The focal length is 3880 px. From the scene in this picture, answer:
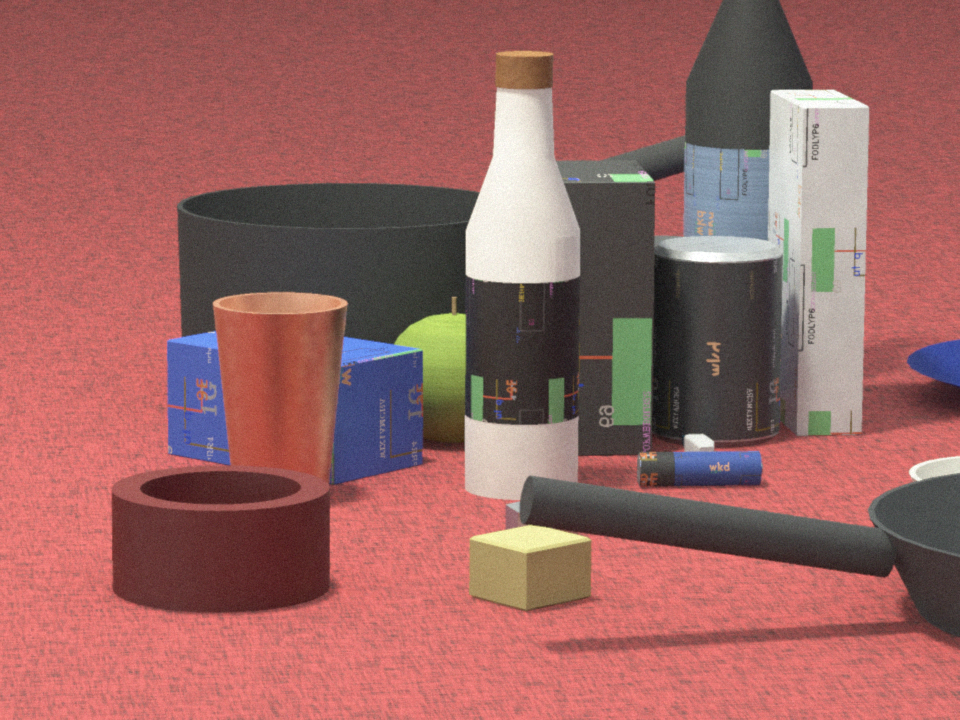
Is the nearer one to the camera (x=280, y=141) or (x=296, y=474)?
(x=296, y=474)

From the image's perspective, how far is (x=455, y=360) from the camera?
2140 millimetres

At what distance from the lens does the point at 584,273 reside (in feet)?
6.971

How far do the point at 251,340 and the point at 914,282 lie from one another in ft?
2.909

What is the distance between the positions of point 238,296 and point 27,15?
2.851m

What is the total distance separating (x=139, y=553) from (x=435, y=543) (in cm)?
19.1

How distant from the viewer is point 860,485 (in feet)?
6.793

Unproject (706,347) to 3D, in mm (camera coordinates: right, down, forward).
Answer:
(126, -7, 2155)

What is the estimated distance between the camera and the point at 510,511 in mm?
1931

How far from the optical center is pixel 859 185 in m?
2.180

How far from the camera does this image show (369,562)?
1886mm

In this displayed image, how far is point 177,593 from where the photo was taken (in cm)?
178.5

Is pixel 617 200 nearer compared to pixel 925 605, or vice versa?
pixel 925 605

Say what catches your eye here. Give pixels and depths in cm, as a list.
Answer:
- can (717, 340): 215.4 cm

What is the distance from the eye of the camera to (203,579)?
1.781m

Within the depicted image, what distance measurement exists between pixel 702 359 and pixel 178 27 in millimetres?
2593

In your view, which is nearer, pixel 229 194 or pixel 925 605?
pixel 925 605

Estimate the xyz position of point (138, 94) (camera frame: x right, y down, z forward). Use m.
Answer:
(-0.347, -0.270, 3.939)
